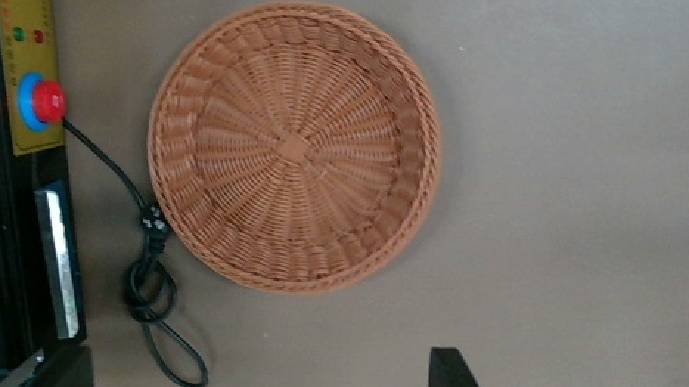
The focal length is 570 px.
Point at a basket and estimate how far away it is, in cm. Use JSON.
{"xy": [295, 139], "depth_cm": 60.2}
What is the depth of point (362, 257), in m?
0.590
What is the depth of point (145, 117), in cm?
63.0
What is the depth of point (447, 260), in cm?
63.2
